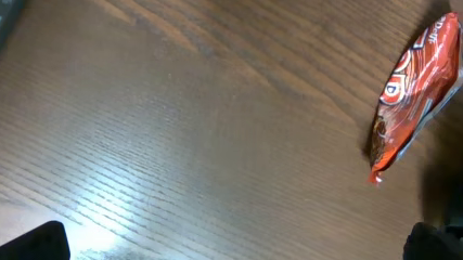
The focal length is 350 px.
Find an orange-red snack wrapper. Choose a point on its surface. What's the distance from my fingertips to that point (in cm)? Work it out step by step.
Where the fingertips would meet: pixel (232, 242), depth ≈ 9.5 cm
Orange-red snack wrapper: pixel (426, 78), depth ≈ 31.4 cm
Ahead = object depth - fingertip depth = 31.4 - 9.5 = 21.9 cm
Right of the fingertips ≈ 17.2 cm
Down from the fingertips ≈ -6.9 cm
Straight-line distance = sqrt(ahead^2 + right^2 + down^2) = sqrt(21.9^2 + 17.2^2 + (-6.9)^2) = 28.7 cm
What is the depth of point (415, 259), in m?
0.091
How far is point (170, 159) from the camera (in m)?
0.317
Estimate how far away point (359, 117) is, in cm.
33.4
